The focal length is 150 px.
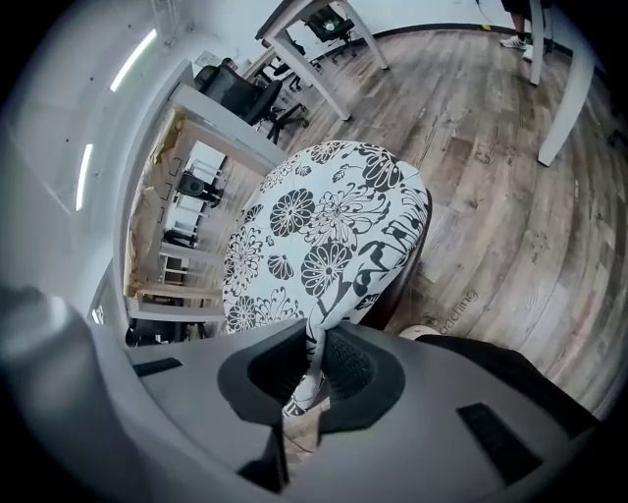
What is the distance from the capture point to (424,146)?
509mm

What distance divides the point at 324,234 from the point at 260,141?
37.3cm

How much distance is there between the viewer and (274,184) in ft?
0.953

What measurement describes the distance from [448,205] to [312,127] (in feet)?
3.952

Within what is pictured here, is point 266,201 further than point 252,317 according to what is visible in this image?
Yes

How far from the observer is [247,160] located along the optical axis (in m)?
0.284

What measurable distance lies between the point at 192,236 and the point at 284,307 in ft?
16.383

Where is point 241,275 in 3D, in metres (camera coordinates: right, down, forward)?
(-0.159, 0.063, 0.299)

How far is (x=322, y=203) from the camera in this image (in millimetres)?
205

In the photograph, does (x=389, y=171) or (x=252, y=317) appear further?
(x=252, y=317)

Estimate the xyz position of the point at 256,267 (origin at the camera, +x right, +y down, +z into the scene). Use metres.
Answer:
(-0.113, 0.041, 0.273)

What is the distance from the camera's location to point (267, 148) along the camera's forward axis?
1.260ft

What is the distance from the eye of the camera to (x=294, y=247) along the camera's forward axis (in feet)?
0.717

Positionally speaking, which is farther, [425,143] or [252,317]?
[425,143]

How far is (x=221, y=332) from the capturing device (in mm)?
1343

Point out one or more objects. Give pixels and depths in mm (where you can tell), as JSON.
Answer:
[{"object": "round black-flowered white cushion", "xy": [324, 221], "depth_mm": 196}, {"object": "dark brown chair seat", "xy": [395, 287]}]

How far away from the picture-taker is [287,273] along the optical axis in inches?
8.63

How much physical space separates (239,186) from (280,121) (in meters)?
1.037
